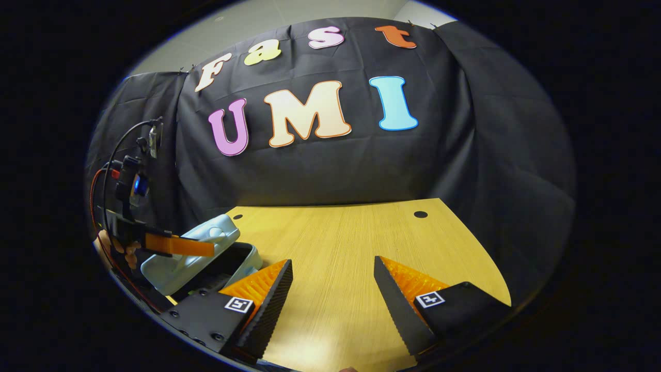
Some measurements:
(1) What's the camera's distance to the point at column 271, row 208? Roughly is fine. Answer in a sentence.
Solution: The camera sees the point at column 271, row 208 at a depth of 81 cm.
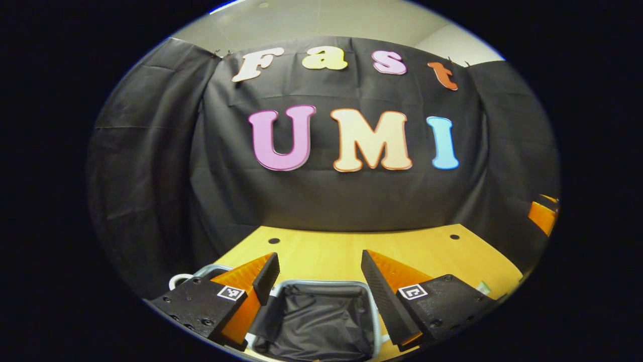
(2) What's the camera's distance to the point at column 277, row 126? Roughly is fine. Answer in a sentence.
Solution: The camera sees the point at column 277, row 126 at a depth of 63 cm.
